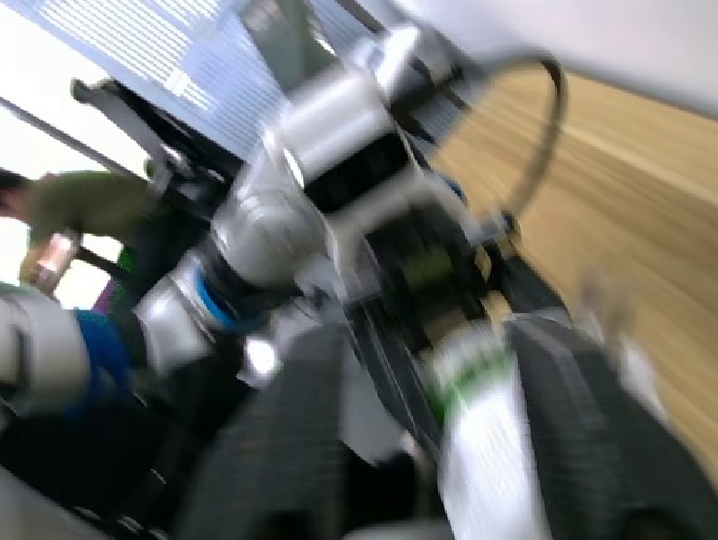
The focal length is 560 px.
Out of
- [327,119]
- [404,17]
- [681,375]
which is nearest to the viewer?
[327,119]

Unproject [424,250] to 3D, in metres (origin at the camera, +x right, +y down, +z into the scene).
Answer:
(0.025, -0.007, 0.215)

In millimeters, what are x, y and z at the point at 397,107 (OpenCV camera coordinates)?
(16, -65, 226)

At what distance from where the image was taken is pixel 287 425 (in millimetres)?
73

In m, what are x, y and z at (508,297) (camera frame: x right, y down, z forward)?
(0.058, 0.011, 0.212)

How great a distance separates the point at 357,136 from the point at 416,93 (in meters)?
0.05

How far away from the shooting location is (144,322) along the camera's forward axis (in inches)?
14.84

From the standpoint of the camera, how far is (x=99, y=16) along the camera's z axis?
50.03 inches

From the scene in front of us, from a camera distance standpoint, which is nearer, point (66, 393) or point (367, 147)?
point (367, 147)

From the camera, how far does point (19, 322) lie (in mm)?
315

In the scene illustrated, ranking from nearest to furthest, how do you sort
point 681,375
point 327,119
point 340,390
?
point 340,390 < point 327,119 < point 681,375

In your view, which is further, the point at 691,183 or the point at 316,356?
the point at 691,183

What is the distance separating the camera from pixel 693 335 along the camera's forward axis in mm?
309

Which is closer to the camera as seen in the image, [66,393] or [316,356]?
[316,356]

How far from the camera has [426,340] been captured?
21.6 centimetres

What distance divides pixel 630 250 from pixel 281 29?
93.1 cm

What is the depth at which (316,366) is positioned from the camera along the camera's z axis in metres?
0.08

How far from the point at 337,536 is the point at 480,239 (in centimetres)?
16.6

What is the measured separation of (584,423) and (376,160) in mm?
153

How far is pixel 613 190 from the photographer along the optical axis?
40.4cm

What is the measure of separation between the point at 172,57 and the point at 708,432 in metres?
1.36

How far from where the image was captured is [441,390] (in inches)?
6.22
